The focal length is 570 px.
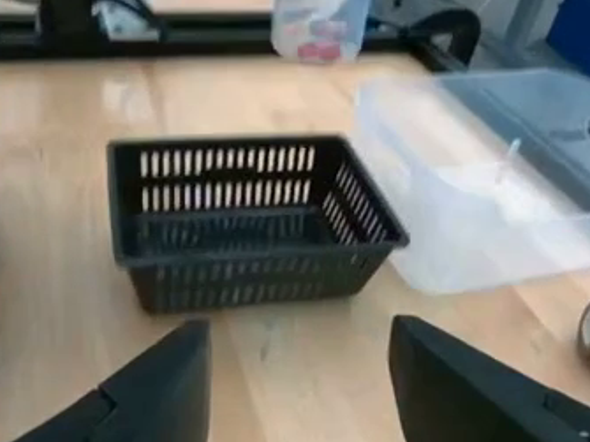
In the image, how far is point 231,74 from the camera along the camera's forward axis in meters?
0.54

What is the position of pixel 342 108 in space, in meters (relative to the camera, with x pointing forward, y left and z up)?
(0.524, -0.042, 0.102)

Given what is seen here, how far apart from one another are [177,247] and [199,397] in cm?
27.0

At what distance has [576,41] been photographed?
2.75m

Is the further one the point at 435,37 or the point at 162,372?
the point at 435,37

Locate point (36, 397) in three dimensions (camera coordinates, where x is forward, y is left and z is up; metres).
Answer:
(0.258, 0.123, -0.084)

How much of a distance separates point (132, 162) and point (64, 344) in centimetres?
11.5

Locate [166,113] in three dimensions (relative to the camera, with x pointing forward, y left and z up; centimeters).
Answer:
(47.4, 10.9, 9.0)

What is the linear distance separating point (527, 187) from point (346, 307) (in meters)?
0.22

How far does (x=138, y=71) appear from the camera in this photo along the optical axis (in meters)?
0.52

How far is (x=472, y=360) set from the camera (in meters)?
0.09

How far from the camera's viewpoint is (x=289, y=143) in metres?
0.36

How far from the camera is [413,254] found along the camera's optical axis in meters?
0.35

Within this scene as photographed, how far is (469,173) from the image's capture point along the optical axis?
1.564ft

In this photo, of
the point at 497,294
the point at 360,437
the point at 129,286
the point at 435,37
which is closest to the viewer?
the point at 360,437

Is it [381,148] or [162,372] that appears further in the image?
[381,148]

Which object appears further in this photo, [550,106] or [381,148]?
[550,106]

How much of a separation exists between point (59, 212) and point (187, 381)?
315 mm

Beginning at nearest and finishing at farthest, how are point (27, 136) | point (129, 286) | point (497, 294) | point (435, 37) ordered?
point (129, 286), point (497, 294), point (27, 136), point (435, 37)

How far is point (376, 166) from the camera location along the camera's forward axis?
14.50 inches

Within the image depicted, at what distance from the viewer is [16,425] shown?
0.25 metres

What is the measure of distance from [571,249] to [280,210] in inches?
7.30

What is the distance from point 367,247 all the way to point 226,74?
0.30 metres
